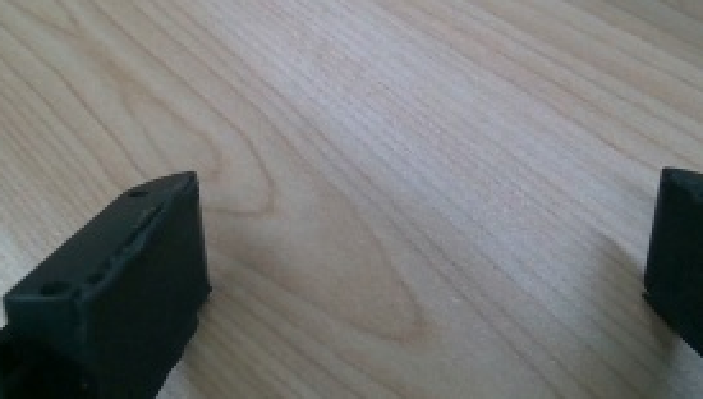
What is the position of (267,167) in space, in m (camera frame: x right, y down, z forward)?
(-0.017, -0.007, 0.112)

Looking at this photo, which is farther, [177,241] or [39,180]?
[39,180]

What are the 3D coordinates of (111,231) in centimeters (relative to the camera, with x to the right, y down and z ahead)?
(-3.0, 0.4, 7.1)

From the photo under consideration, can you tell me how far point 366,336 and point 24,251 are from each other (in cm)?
6.5

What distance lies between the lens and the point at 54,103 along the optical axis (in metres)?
0.120

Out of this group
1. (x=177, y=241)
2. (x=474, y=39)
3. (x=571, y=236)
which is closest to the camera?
(x=177, y=241)

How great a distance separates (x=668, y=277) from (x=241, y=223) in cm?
7.3

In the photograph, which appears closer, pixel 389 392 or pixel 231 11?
pixel 389 392

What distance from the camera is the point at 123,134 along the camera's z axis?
11.6 centimetres

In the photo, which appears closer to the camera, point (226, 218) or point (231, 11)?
point (226, 218)

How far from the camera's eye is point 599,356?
93 millimetres

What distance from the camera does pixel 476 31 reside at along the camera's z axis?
0.125m

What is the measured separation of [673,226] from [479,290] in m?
0.034

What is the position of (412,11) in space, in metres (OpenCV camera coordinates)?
(0.015, -0.044, 0.128)

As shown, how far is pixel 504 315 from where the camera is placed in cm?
9.7

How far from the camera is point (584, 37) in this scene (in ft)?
0.403

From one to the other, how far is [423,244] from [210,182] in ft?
0.142

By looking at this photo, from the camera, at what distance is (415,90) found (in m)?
0.118

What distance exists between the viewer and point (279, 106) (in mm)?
118

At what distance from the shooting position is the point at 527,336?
0.314ft

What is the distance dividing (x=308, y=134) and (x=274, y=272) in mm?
30

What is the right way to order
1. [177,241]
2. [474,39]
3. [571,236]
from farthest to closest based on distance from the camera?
[474,39] > [571,236] > [177,241]
